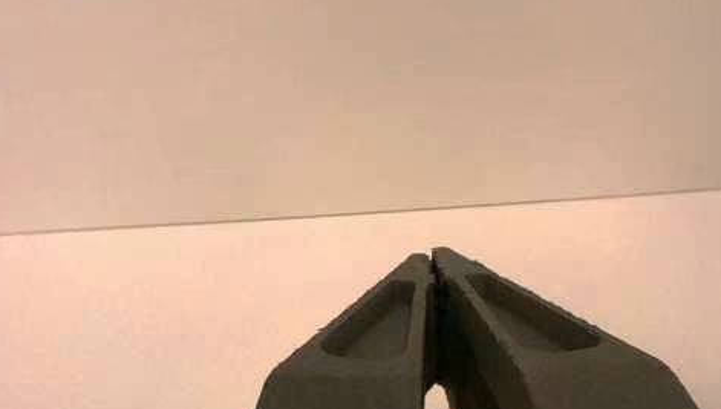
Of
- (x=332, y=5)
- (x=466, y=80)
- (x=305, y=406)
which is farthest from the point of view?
(x=466, y=80)

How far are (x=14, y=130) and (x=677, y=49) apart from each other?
0.66 m

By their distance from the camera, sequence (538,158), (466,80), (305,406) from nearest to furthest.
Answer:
(305,406)
(466,80)
(538,158)

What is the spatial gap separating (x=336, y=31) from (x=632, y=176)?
0.41m

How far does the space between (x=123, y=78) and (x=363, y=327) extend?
57.1 centimetres

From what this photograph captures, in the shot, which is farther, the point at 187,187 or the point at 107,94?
the point at 187,187

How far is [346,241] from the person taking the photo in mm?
712

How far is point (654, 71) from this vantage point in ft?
2.25

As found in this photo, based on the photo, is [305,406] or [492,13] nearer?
[305,406]

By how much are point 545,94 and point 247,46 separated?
31.0 cm

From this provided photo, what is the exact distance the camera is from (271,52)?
61.3cm

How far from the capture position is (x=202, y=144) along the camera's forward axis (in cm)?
66.6

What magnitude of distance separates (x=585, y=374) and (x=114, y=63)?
0.59 meters

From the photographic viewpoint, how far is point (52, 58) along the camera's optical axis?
0.59m

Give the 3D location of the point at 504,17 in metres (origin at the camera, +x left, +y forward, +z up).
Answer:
(-0.138, 0.621, 0.180)

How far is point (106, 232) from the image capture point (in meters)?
0.71

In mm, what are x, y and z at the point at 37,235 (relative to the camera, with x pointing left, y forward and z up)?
(335, 703, -31)

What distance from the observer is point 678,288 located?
2.196 ft

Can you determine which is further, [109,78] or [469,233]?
[469,233]

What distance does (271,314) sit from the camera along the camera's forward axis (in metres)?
0.63

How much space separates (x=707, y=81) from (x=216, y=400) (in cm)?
59.9

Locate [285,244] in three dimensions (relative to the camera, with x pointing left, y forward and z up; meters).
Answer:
(0.078, 0.706, -0.041)

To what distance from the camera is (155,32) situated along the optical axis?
1.921 feet
